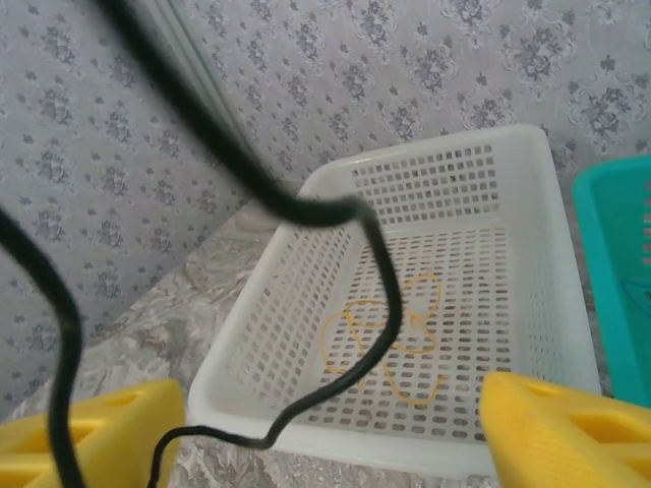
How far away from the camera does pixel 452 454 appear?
0.195 metres

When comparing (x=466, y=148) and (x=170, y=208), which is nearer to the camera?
(x=466, y=148)

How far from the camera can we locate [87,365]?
557 mm

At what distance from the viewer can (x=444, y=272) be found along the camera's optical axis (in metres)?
0.426

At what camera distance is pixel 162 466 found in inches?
3.18

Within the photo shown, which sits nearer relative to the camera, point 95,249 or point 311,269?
point 311,269

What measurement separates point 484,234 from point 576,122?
0.475 feet

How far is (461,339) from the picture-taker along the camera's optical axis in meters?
0.359

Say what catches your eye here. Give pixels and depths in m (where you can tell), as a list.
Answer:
- white basket (306, 432): 0.234 m
- yellow-orange cable (414, 352)

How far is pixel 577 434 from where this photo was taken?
0.212ft

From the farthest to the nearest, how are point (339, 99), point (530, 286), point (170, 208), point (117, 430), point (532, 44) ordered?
point (170, 208)
point (339, 99)
point (532, 44)
point (530, 286)
point (117, 430)

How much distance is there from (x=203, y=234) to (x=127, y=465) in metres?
0.737

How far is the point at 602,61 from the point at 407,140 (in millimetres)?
240

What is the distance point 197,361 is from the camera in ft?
1.567

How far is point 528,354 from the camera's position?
1.024 ft

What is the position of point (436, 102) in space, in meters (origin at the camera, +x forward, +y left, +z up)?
(0.485, -0.135, 0.174)

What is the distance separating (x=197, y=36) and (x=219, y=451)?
2.103 feet

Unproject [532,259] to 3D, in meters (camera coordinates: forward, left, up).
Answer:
(0.343, -0.178, -0.013)
